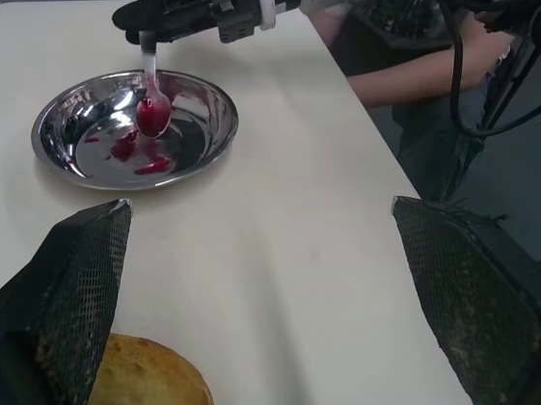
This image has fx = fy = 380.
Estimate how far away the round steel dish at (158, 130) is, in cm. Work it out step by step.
Actual size ≈ 14.0 cm
Endpoints: (32, 130), (235, 130)
Size in the image = 235 - 32 = 203 px
Depth = focal length * actual size / size in the image = 380 * 14.0 / 203 = 26.2 cm
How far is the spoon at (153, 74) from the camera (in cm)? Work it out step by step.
Actual size ≈ 8.5 cm
Endpoints: (153, 33), (153, 137)
Size in the image = 137 - 33 = 104 px
Depth = focal length * actual size / size in the image = 380 * 8.5 / 104 = 31.1 cm
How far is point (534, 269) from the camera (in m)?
0.061
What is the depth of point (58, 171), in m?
0.233
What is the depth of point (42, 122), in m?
0.265
